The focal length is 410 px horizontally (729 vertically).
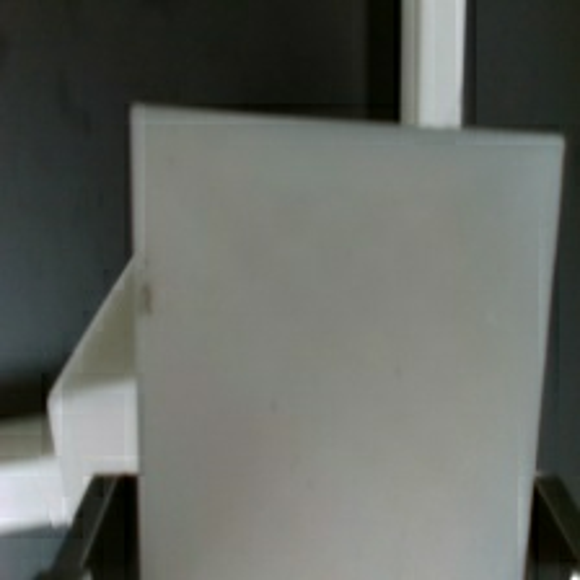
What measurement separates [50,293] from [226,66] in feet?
0.402

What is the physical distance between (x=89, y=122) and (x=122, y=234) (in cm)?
3.6

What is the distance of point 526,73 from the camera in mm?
221

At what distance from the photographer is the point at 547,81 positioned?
22.2 cm

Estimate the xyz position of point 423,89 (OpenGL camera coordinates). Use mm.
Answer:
(60, 51, -191)

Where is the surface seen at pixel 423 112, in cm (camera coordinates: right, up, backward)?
(6.1, 4.6, -19.3)

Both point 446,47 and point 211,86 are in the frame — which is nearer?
point 446,47

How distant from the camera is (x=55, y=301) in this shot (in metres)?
0.231

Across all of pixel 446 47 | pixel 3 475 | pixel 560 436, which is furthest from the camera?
pixel 560 436

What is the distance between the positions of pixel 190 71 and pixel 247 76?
1.16 inches

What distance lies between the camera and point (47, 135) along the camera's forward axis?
0.215m

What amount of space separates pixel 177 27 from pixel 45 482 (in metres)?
0.151

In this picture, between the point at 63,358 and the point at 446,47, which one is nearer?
the point at 446,47

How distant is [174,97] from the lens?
0.704 feet

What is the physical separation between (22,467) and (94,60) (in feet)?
0.410

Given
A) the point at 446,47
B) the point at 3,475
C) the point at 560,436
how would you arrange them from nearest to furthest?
the point at 446,47 < the point at 3,475 < the point at 560,436

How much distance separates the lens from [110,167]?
219 mm

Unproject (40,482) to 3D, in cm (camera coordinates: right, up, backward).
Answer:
(-13.3, -5.8, -21.5)

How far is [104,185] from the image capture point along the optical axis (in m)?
0.221

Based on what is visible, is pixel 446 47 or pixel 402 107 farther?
pixel 402 107

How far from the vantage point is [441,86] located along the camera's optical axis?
0.191m

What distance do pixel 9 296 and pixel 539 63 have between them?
30.0 centimetres

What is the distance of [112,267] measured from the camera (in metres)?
0.229
